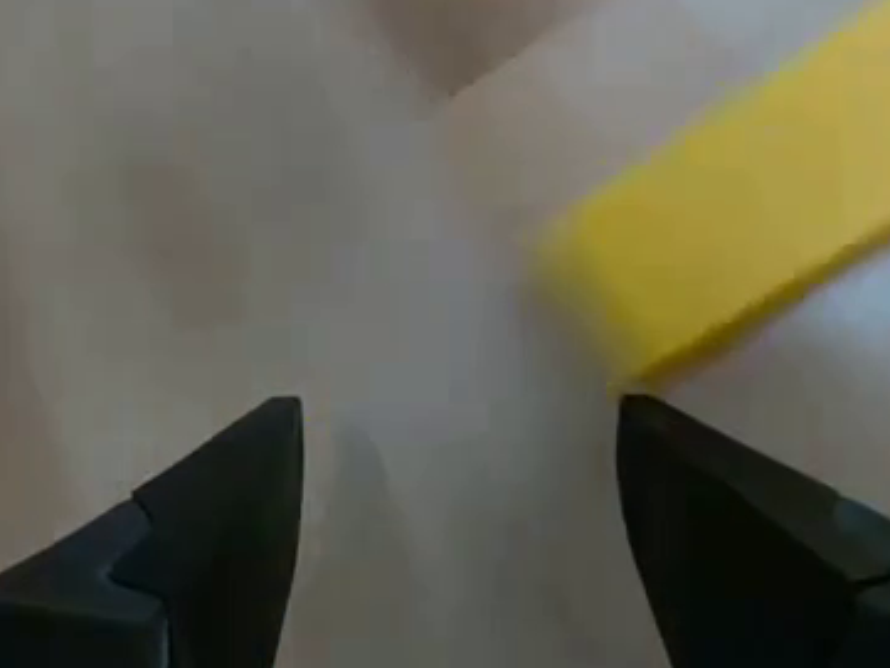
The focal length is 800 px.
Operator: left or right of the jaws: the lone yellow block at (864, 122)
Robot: Right.
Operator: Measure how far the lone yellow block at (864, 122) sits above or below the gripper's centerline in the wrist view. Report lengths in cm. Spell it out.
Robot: Up by four centimetres.
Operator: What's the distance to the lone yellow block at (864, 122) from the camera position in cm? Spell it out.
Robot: Eleven centimetres.
